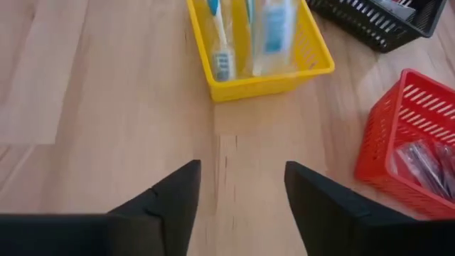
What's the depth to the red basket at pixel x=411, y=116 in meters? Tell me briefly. 0.249 meters, roughly.
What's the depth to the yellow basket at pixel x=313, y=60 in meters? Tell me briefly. 0.217 meters, roughly.
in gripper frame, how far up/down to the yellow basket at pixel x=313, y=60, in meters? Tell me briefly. You'd move 0.040 meters up.
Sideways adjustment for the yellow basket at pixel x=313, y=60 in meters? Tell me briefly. Probably 0.072 meters right.
